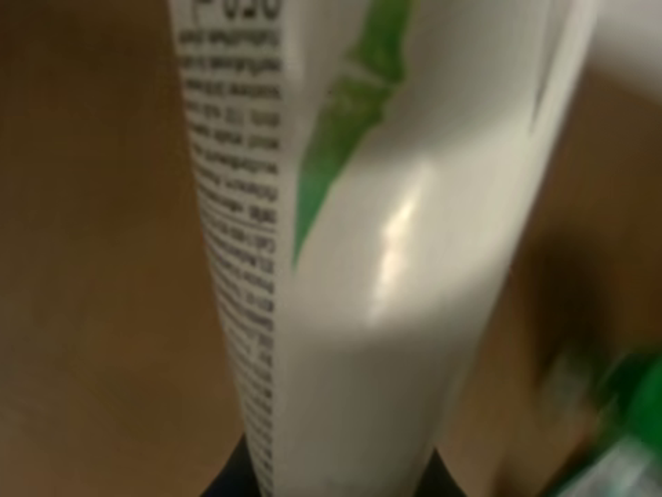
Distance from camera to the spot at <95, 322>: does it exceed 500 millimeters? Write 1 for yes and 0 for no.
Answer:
0
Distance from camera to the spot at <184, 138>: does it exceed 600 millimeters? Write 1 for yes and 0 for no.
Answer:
0
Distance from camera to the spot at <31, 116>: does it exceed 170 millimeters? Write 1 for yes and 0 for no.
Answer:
1
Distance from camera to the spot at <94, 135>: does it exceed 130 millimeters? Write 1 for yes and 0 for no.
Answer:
1
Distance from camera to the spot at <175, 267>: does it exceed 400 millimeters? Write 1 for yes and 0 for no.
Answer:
0
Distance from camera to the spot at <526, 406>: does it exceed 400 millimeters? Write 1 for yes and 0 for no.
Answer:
0
